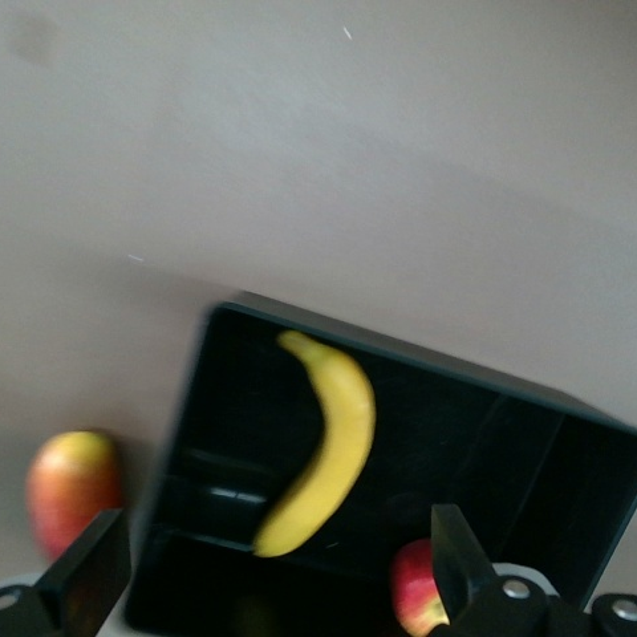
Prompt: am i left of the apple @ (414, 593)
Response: yes

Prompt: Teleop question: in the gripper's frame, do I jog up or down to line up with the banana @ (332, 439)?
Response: down

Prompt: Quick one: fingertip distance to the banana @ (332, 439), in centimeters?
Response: 23.9 cm

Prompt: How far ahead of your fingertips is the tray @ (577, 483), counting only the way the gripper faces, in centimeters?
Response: 23.7 cm

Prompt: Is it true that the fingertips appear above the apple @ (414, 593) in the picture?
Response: yes

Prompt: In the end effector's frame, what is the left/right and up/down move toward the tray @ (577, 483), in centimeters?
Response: 21.9 cm to the right and 8.6 cm down

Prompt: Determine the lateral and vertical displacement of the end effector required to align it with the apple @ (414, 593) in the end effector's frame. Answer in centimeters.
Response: 9.0 cm to the right and 17.7 cm down

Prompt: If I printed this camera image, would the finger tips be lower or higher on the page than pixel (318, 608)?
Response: higher

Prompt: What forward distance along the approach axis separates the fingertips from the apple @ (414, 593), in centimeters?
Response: 23.4 cm

